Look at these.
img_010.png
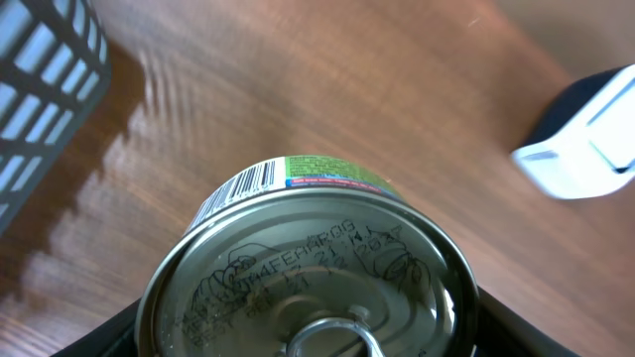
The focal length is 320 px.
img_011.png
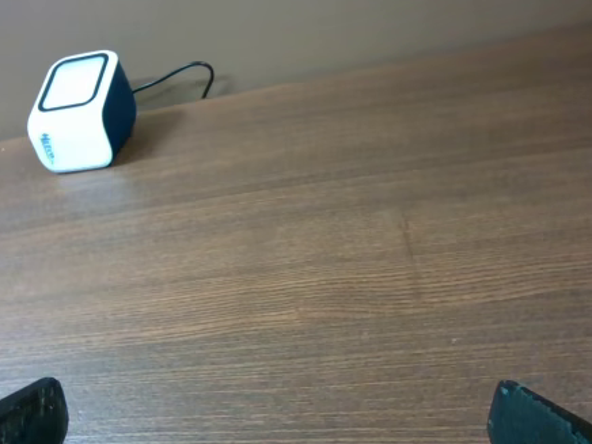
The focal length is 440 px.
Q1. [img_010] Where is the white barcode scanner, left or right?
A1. Right.

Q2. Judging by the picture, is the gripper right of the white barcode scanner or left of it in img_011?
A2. Right.

